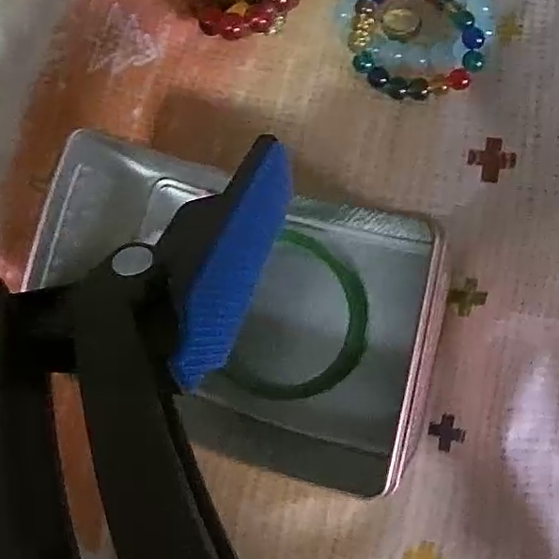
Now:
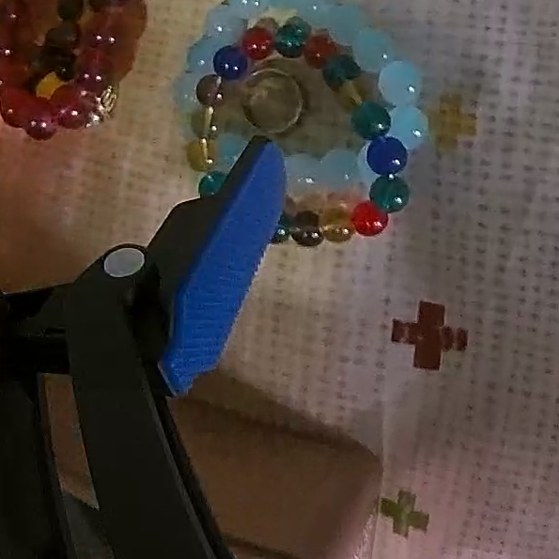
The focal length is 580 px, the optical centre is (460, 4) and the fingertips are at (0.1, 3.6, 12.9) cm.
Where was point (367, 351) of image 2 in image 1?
[451, 168]
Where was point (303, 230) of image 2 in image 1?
[416, 90]
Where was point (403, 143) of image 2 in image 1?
[481, 36]
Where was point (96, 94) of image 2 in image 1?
[274, 15]
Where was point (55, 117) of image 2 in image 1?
[246, 25]
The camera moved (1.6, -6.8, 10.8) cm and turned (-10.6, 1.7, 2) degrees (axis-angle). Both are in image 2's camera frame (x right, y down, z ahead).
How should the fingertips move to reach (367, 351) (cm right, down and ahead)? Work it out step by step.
In image 1: (451, 168)
Lens distortion: too large to triangulate
Depth ≈ 13.4 cm
Right of the camera ≈ -2.5 cm
Down from the camera ≈ 9.3 cm
Offset = (right, down, depth) − fingertips = (-2.5, 9.3, 13.4) − (0.1, 3.6, 12.9) = (-2.6, 5.7, 0.5) cm
Would closing now pinch that exact spot? no
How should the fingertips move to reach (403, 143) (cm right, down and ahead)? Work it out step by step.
In image 1: (481, 36)
Lens distortion: small
Without the rotation = (481, 36) rotated by (10.6, -1.7, -2) degrees = (463, -72)
Disparity in y = -72 − 143 = -215 px
Pixels from centre = -72 − 4 = -76 px
Depth = (focal length × move down − pixels from centre × move ahead) / disparity = (580 × (-6.8) − (-76) × 10.8) / (-215) = (-3944 − (-820.8)) / (-215) = -3123.2 / (-215) = 14.5 cm
Right of the camera = (x − centre x) × depth / focal length = (403 − 460) × 14.5 / 580 = -1.4 cm
Down from the camera = (y − centre y) × depth / focal length = (143 − 4) × 14.5 / 580 = 3.5 cm
Offset = (right, down, depth) − fingertips = (-1.4, 3.5, 14.5) − (0.1, 3.6, 12.9) = (-1.5, -0.1, 1.6) cm
Would closing now pinch that exact spot? no
